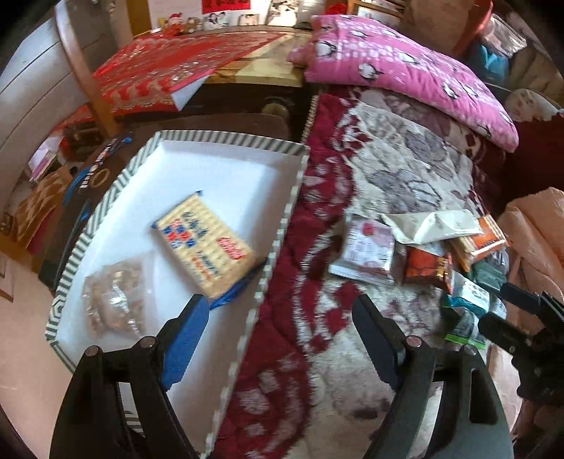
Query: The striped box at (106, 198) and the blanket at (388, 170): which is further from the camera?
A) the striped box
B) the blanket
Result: B)
